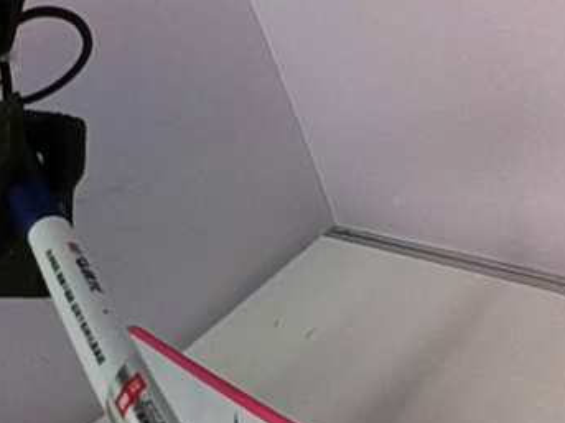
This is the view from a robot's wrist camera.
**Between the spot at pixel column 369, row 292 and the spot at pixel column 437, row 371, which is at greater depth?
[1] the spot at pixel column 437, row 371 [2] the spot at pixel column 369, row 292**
[2]

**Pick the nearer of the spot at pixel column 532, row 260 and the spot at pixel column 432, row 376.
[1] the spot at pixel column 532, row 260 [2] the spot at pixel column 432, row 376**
[2]

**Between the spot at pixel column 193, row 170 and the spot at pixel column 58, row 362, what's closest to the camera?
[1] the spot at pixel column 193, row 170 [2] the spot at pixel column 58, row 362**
[2]

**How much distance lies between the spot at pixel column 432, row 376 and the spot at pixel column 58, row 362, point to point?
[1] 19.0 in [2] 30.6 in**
[1]

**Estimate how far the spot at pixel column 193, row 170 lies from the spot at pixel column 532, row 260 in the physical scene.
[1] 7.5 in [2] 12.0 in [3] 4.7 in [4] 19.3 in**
[4]

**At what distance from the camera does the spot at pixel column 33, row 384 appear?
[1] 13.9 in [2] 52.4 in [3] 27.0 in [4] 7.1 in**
[3]

